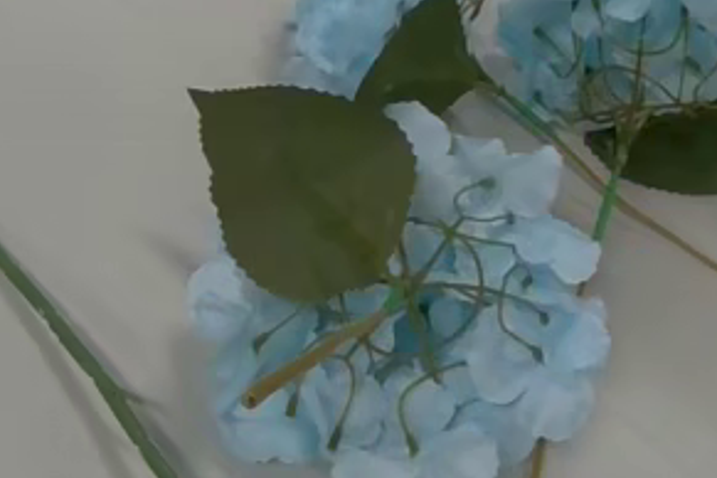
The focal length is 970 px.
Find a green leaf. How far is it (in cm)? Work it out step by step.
Pixel: (299, 193)
Opposite edges: (295, 89), (336, 294)
Apparent size = √((336 - 295)² + (294 - 89)²) = 209 px
Actual size ≈ 8.3 cm
Distance = focal length × actual size / apparent size = 970 × 8.3 / 209 = 38.5 cm
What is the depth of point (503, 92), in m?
0.520
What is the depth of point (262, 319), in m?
0.388
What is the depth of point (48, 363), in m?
0.383
